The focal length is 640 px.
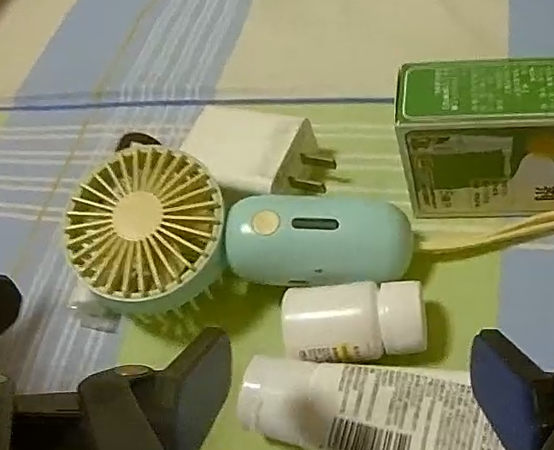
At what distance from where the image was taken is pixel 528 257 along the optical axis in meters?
0.234

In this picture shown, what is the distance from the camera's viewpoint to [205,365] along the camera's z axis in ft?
0.389

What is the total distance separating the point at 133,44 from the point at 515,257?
25.9 cm

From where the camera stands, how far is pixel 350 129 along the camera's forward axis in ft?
0.959

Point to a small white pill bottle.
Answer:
(352, 321)

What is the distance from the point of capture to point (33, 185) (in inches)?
13.15

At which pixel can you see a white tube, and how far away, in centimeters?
(395, 423), 19.6 centimeters

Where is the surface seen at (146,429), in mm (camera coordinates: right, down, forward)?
(-18, 27, 82)

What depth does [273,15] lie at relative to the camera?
0.353 m

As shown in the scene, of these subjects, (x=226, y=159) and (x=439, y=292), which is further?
(x=226, y=159)

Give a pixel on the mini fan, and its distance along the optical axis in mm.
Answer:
[143, 235], 232 mm

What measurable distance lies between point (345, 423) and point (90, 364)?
12.1 centimetres

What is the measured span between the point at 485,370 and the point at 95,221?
166 mm

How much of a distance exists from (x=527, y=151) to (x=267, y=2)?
0.676ft

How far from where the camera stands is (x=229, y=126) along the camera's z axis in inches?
11.01

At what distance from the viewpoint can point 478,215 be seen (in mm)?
247

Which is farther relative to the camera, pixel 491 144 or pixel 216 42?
pixel 216 42

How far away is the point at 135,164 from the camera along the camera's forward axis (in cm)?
24.6

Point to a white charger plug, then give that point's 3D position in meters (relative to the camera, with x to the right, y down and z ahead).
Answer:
[258, 150], at (-0.008, -0.031, 0.267)

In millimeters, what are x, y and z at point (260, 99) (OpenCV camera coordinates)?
(-9, -63, 319)

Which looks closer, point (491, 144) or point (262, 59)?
point (491, 144)
